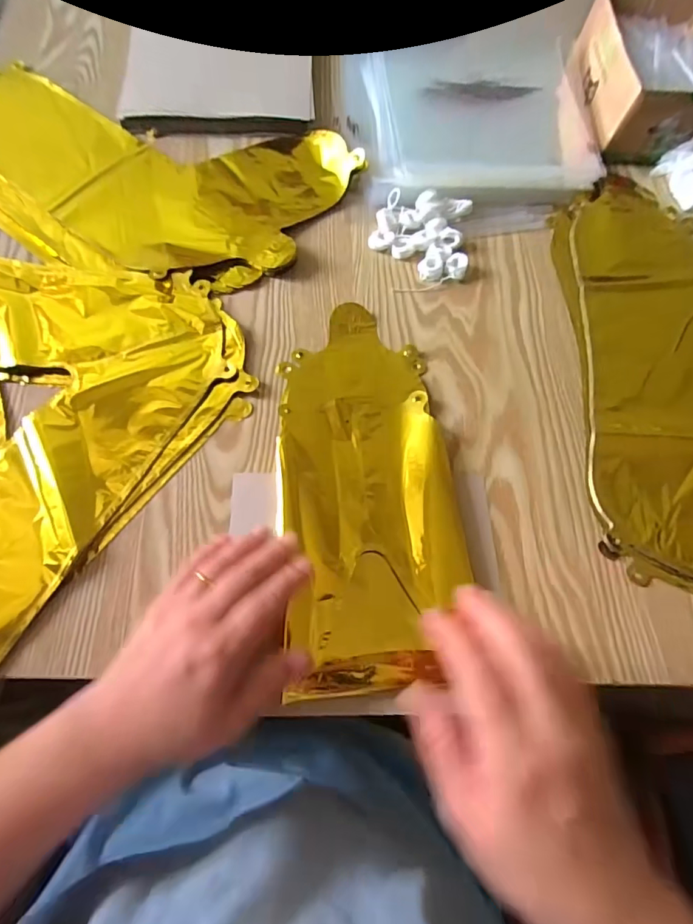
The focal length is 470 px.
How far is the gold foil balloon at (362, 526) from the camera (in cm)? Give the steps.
Endpoints: (352, 302), (364, 695)
Physical size ≈ 30.1 cm
Apparent size = √((364 - 352)² + (695 - 302)²) = 393 px
Depth = focal length · physical size / apparent size = 470 · 30.1 / 393 = 36.0 cm
